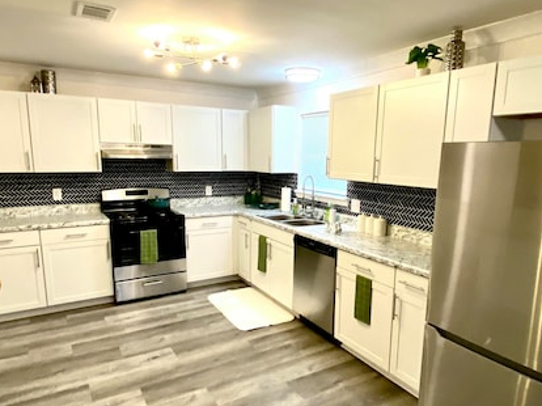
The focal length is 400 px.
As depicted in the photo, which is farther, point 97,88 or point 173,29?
point 97,88

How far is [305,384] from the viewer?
275cm

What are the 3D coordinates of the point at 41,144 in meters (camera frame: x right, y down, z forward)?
(-2.24, -0.56, 4.01)

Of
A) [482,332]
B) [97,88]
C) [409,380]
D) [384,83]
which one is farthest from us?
[97,88]

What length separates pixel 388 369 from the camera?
8.89 ft

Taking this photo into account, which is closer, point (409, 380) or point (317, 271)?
point (409, 380)

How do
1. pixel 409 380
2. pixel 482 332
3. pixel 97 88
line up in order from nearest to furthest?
pixel 482 332 → pixel 409 380 → pixel 97 88

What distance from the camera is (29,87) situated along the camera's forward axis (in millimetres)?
4178

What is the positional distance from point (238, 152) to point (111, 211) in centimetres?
165

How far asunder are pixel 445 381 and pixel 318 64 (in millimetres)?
2845

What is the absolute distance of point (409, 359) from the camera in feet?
8.31

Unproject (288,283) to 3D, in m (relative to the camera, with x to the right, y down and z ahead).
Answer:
(0.18, 0.80, 3.85)

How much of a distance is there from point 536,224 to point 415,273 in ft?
2.82

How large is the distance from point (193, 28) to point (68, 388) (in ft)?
8.58

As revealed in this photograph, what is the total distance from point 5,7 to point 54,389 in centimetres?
244

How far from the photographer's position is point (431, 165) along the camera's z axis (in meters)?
2.68

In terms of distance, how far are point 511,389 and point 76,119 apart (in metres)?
4.24

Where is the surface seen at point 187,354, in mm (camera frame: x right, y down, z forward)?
(-665, 1222, 3148)

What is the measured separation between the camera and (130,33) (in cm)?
292

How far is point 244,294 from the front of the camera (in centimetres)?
446

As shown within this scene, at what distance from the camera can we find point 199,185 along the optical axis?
517 centimetres

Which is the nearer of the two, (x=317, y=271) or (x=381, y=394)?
(x=381, y=394)

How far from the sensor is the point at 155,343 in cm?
333
